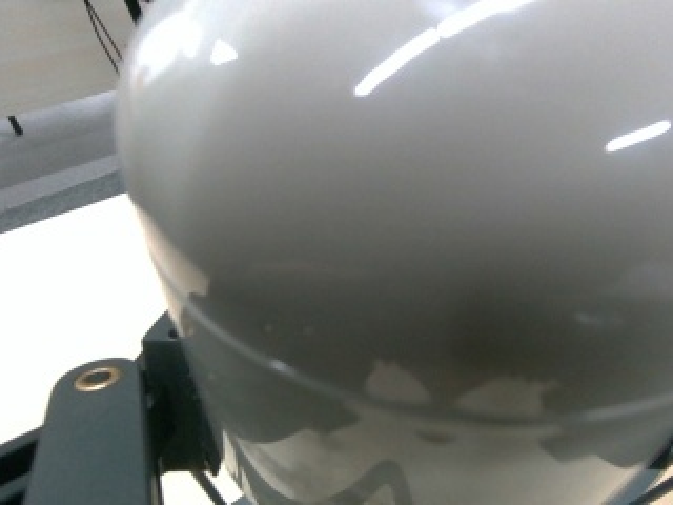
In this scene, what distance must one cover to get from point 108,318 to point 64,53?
1217 mm

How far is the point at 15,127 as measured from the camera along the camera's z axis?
5.018 ft

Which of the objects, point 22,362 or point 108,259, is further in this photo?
point 108,259

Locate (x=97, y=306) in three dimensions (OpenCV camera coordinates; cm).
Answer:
(-14.4, 3.3, 28.0)

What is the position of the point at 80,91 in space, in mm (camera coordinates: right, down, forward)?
(-702, -444, 1268)

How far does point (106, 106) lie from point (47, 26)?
534mm

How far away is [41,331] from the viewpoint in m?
0.267

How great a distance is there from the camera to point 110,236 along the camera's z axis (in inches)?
12.70

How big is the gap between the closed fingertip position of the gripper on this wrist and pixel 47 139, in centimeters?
173.8

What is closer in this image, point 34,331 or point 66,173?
point 34,331

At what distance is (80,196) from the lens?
50.98 inches

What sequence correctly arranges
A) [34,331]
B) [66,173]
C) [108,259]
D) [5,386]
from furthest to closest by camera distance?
[66,173] > [108,259] > [34,331] > [5,386]

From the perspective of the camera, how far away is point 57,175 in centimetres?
136.8

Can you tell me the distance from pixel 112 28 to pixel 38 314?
3.954 ft

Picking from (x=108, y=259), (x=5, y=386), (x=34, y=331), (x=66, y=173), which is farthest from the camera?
(x=66, y=173)

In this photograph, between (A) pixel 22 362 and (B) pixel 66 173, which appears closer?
(A) pixel 22 362

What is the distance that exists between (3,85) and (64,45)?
0.179m

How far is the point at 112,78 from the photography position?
4.244ft

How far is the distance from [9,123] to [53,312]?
1.682 metres

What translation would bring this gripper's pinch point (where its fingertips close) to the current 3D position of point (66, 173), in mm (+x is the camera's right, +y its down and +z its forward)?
(-817, -242, 1261)

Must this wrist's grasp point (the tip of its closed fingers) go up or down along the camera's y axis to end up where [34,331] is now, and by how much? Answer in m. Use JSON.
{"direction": "down", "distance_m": 0.039}

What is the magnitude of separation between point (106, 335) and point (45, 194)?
4.149ft

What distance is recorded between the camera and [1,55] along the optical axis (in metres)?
1.126

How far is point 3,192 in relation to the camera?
1.318 m

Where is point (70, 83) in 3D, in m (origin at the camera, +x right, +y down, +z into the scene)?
(-0.716, -0.457, 1.242)

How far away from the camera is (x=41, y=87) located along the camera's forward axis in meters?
1.210
